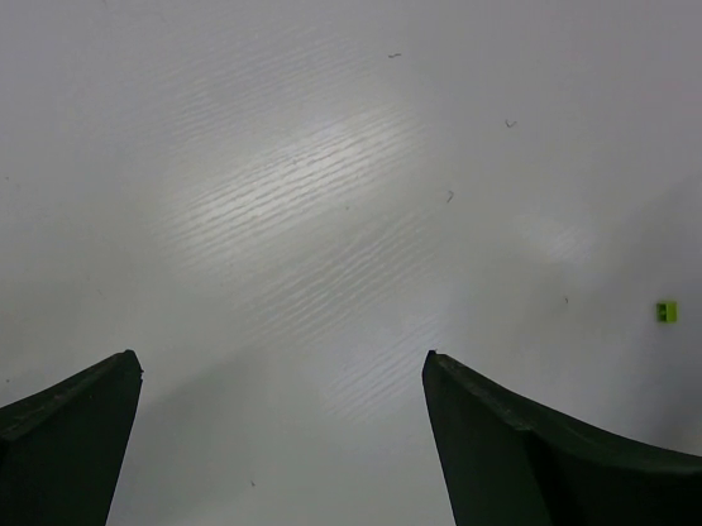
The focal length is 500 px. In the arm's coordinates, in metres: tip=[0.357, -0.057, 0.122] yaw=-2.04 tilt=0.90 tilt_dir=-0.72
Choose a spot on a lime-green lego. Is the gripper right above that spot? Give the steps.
Lime-green lego: at (667, 309)
Spot straight below the gripper: (223, 337)
Offset right in the picture ~ 0.330 m
Offset up in the picture ~ 0.009 m
Picture right, in the arm's axes = (cos(yaw), sin(yaw)) = (cos(-2.04), sin(-2.04)) = (-0.452, -0.892)
Picture up, in the arm's axes = (-sin(yaw), cos(yaw)) = (0.892, -0.452)
Move = offset right * picture right + offset up * picture up = 0.330 * (-0.452, -0.892) + 0.009 * (0.892, -0.452) = (-0.141, -0.298) m
New position = tip + move = (0.357, -0.057) + (-0.141, -0.298) = (0.216, -0.355) m
Distance to move = sqrt((-0.141)**2 + (-0.298)**2) = 0.330 m
Lined up (within 0.02 m)? 0.330 >= 0.02, so no
